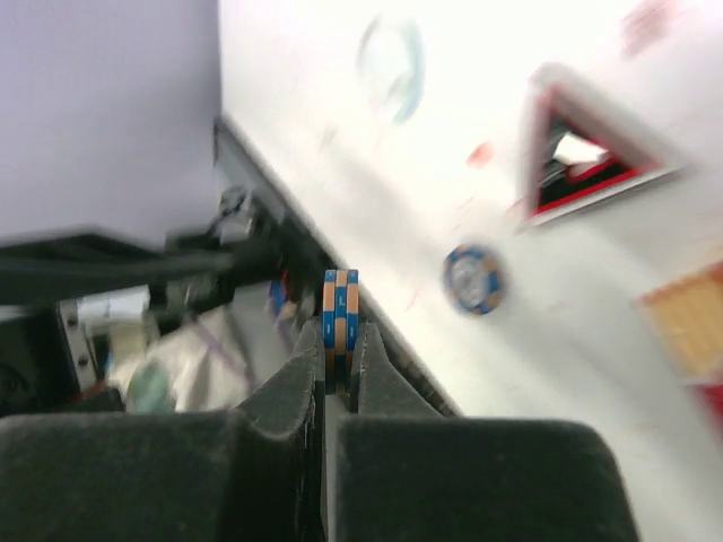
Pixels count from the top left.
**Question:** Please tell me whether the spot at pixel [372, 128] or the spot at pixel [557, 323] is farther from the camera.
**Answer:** the spot at pixel [372, 128]

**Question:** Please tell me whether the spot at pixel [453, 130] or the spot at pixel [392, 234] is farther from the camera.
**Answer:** the spot at pixel [392, 234]

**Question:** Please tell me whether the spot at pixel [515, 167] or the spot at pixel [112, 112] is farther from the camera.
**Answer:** the spot at pixel [112, 112]

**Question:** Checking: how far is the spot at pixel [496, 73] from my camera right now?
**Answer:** 209 millimeters

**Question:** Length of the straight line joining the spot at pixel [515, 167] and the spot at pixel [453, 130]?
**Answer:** 48 millimeters

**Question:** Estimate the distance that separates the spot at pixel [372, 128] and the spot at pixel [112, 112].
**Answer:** 479 millimeters

